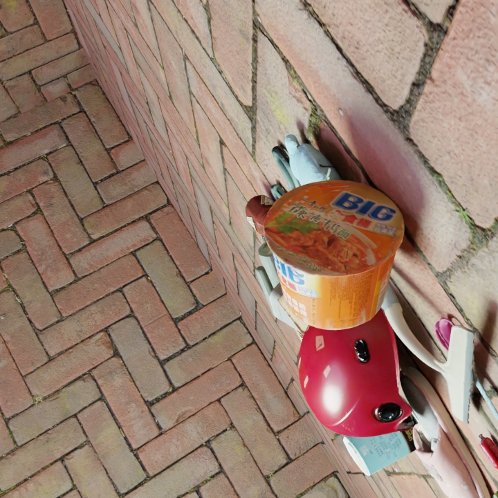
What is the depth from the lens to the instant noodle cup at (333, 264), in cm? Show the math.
Edges: (333, 180), (333, 329)
Physical size parallel to the image plane ≈ 16.8 cm
Size in the image = 329 - 180 = 149 px
Focal length ≈ 630 px
Distance = focal length · physical size / size in the image = 630 · 16.8 / 149 = 71.0 cm
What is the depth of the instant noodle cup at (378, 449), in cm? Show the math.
Edges: (348, 452), (414, 446)
Physical size parallel to the image plane ≈ 11.5 cm
Size in the image = √((414 - 348)² + (452 - 446)²) = 66 px
Distance = focal length · physical size / size in the image = 630 · 11.5 / 66 = 109.8 cm
